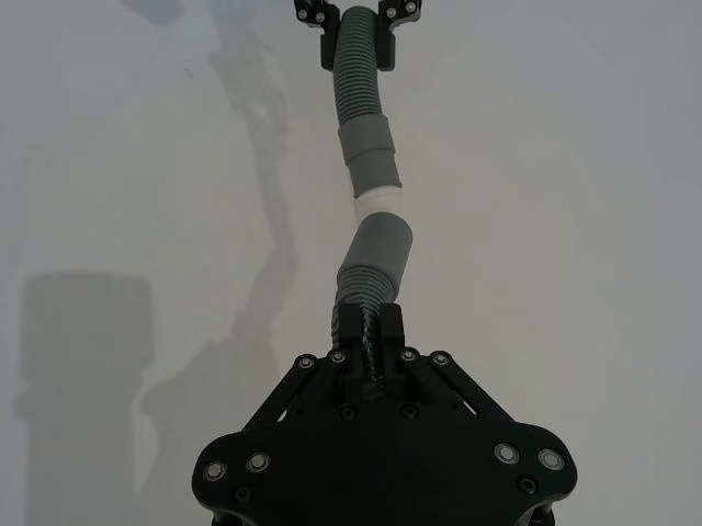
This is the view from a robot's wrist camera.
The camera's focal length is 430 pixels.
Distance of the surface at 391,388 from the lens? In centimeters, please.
14 cm.
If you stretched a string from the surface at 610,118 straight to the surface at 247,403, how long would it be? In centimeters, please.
39 cm.
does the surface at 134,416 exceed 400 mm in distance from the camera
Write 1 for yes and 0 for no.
0
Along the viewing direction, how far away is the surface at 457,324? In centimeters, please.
33 cm.
